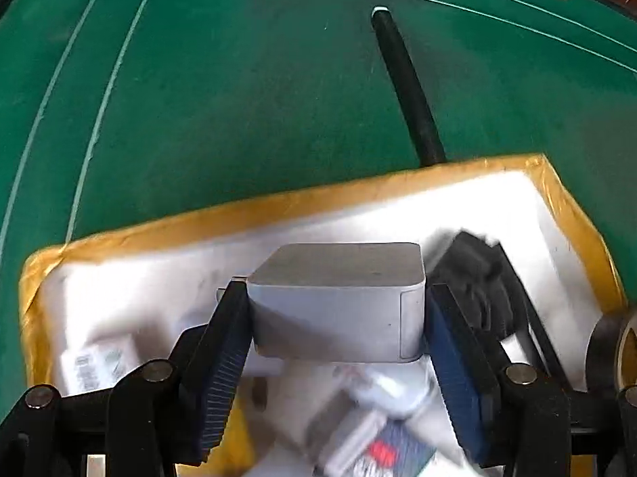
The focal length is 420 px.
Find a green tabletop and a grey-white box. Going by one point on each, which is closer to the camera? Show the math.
Green tabletop: pixel (221, 69), depth ≈ 25.9 cm
Grey-white box: pixel (340, 312), depth ≈ 10.7 cm
Depths: 10.7 < 25.9
Answer: grey-white box
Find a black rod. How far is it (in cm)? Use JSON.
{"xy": [407, 86], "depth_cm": 27.4}
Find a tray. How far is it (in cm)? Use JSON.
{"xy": [275, 206], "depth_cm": 18.2}
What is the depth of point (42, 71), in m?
0.23
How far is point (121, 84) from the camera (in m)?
0.24
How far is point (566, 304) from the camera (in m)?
0.23
